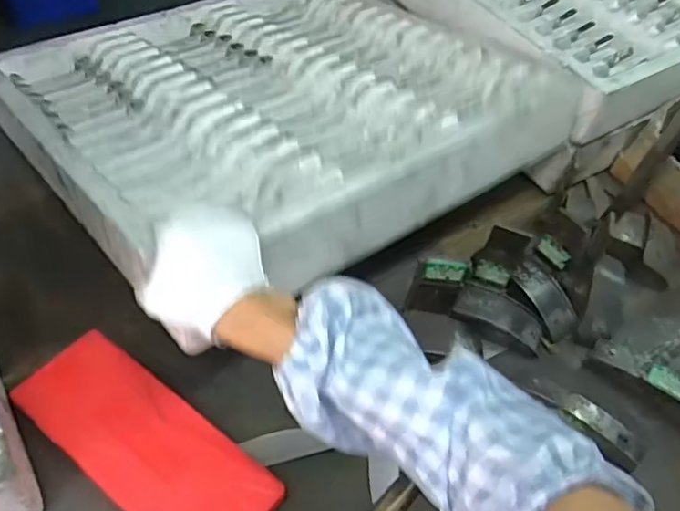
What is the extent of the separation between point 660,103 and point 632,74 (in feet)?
0.243

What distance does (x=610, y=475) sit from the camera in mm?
348

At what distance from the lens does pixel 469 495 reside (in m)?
0.354

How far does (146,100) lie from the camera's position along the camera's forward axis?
72.4cm

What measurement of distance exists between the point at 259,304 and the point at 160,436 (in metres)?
0.191

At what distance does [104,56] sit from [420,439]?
0.698m

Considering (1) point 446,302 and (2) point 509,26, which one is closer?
(1) point 446,302

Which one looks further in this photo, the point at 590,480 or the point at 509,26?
the point at 509,26

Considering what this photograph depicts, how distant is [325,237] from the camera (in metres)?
0.540

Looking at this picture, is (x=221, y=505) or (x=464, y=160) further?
(x=464, y=160)

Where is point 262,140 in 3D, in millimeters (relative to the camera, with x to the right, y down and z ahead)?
(-79, -118, 617)

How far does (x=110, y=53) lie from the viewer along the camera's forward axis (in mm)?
819

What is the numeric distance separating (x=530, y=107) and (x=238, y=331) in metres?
0.424

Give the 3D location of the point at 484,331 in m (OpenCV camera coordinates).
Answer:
(0.167, 0.088, 0.688)

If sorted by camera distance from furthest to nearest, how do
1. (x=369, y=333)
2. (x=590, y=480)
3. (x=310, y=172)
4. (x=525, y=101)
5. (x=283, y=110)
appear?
(x=283, y=110)
(x=525, y=101)
(x=310, y=172)
(x=369, y=333)
(x=590, y=480)

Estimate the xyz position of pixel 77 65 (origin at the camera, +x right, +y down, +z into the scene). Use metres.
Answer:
(-0.357, -0.258, 0.825)

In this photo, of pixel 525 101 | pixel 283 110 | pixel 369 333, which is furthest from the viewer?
pixel 283 110

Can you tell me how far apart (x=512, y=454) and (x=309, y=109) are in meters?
0.509

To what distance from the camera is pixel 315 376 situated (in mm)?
382

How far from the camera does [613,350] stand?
65.6 cm

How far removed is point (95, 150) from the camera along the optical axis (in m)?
0.671

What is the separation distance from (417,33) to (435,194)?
12.70 inches

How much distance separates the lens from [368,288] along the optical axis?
17.31 inches
